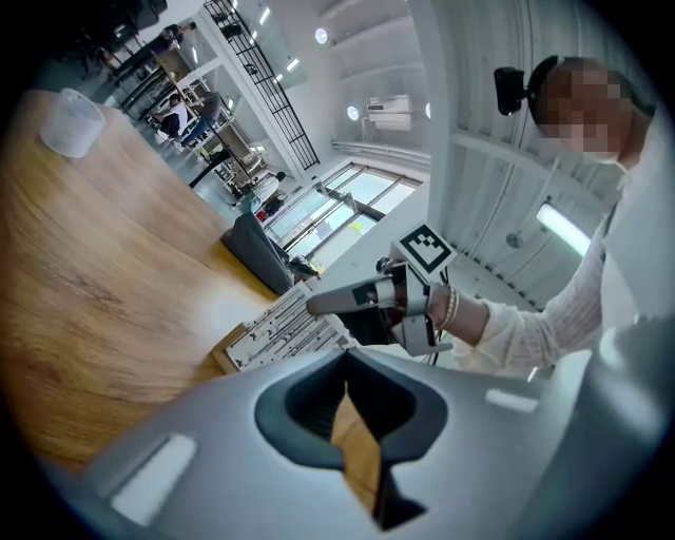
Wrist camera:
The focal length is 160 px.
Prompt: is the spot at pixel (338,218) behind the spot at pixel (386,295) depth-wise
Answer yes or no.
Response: Yes.

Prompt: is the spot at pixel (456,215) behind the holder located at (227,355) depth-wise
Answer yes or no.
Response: Yes.

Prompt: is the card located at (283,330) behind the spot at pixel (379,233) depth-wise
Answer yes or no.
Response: No.

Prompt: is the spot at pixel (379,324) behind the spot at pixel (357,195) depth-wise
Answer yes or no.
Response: No.

